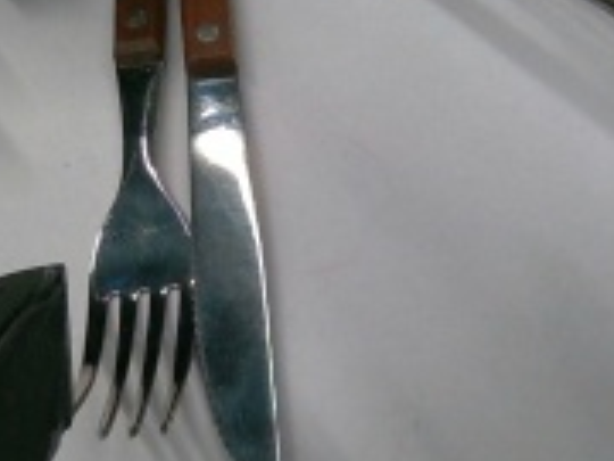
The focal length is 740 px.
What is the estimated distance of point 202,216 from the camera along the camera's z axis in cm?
16.7

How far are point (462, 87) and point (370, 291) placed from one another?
0.201 feet

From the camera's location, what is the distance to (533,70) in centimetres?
18.5

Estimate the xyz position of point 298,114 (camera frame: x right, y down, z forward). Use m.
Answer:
(-0.002, -0.028, 0.183)

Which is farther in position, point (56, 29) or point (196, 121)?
point (56, 29)

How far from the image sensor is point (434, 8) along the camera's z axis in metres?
0.199

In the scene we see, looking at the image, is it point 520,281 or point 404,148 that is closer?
point 520,281

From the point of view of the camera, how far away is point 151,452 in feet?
0.455

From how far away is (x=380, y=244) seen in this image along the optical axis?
0.161m

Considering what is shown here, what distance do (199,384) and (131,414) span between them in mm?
14

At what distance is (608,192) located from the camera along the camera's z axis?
0.164m

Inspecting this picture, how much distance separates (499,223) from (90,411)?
94 mm

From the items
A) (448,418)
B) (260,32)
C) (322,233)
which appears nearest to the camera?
(448,418)

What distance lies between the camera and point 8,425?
7.4 centimetres

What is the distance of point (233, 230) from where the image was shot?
0.165 m

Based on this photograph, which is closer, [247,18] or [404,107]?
[404,107]

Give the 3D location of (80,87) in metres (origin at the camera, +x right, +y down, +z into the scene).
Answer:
(-0.060, -0.037, 0.193)

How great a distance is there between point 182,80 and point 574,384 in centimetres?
11.9

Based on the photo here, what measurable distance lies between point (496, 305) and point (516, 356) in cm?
1.2

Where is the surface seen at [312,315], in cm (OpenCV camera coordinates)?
(0.1, 1.8, 15.3)

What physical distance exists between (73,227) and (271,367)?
5.9 cm

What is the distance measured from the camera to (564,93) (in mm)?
180

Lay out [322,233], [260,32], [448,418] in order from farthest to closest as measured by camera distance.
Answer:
1. [260,32]
2. [322,233]
3. [448,418]
